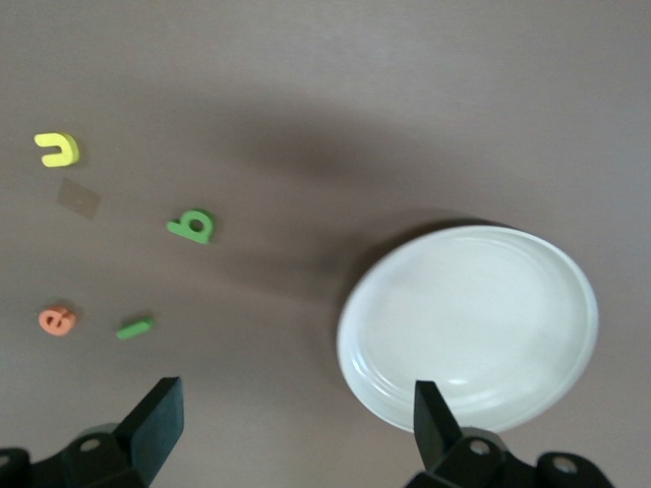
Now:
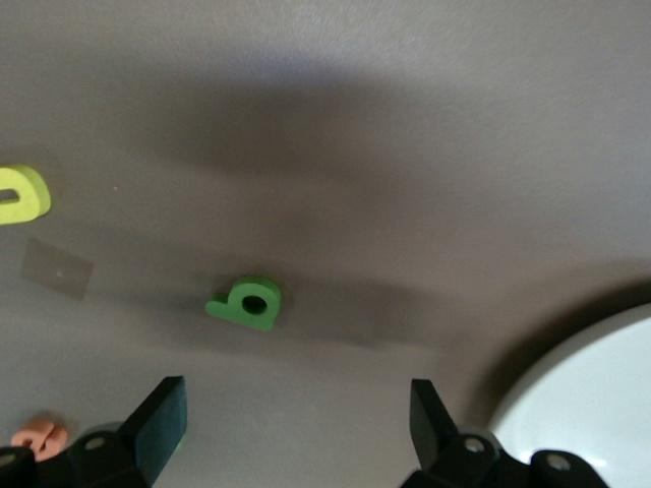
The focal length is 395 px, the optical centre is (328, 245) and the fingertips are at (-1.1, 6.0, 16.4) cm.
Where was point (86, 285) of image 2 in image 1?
[95, 210]
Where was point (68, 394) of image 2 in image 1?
[77, 287]
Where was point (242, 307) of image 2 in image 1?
[189, 226]
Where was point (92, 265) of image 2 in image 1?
[100, 198]
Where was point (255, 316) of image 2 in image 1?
[196, 233]
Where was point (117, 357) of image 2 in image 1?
[109, 260]
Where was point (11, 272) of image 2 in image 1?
[49, 198]
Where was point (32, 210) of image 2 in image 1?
[67, 159]
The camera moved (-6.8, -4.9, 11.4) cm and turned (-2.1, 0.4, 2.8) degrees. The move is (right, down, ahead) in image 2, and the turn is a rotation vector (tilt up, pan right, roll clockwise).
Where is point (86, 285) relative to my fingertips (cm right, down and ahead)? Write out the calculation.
Same point in image 1: (95, 210)
Lens distortion: small
Corrected for the turn = (95, 210) rotated by (2.1, -0.4, -2.8) degrees = (89, 207)
Disparity in y = 207 - 285 = -78 px
Pixels from centre = 207 - 245 = -38 px
Depth = (focal length * move down - pixels from centre * move ahead) / disparity = (395 * (-4.9) - (-38) * 11.4) / (-78) = (-1935.5 - (-433.2)) / (-78) = -1502.3 / (-78) = 19.3 cm
Right of the camera = (x - centre x) * depth / focal length = (86 - 328) * 19.3 / 395 = -11.8 cm
Down from the camera = (y - centre y) * depth / focal length = (285 - 245) * 19.3 / 395 = 2.0 cm
Offset = (right, down, depth) - fingertips = (-11.8, 2.0, 19.3) - (-1.1, 6.0, 16.4) = (-10.7, -4.0, 2.9) cm
Would closing now pinch that exact spot? no
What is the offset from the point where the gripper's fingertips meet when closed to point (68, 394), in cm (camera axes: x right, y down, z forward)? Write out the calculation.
Same point in image 1: (77, 287)
Lens distortion: small
Corrected for the turn = (77, 287) rotated by (2.1, -0.4, -2.8) degrees = (76, 285)
Disparity in y = 285 - 394 = -109 px
Pixels from centre = 285 - 245 = 40 px
Depth = (focal length * move down - pixels from centre * move ahead) / disparity = (395 * (-4.9) - 40 * 11.4) / (-109) = (-1935.5 - 456) / (-109) = -2391.5 / (-109) = 21.9 cm
Right of the camera: about -14.5 cm
Down from the camera: about 8.4 cm
Offset = (right, down, depth) - fingertips = (-14.5, 8.4, 21.9) - (-1.1, 6.0, 16.4) = (-13.4, 2.4, 5.5) cm
Would closing now pinch that exact spot? no
